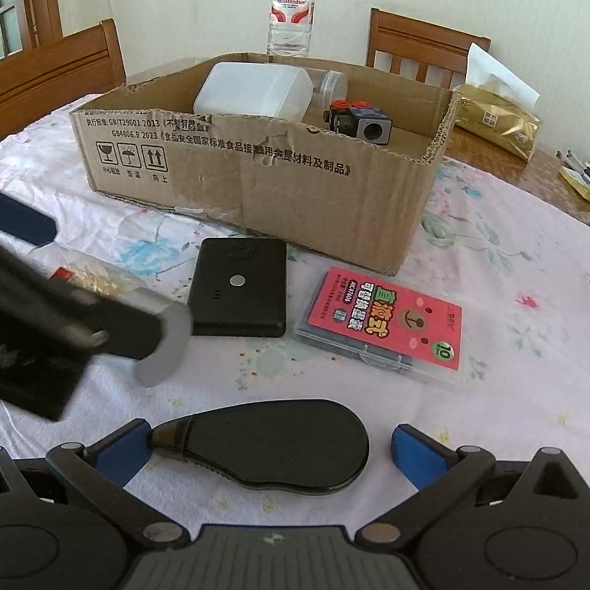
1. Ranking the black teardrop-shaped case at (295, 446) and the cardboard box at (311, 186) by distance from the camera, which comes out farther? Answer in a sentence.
As for the black teardrop-shaped case at (295, 446) and the cardboard box at (311, 186), the farther away is the cardboard box.
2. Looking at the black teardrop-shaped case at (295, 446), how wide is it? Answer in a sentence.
A gripper closing on the black teardrop-shaped case at (295, 446) needs an opening of about 3.3 cm.
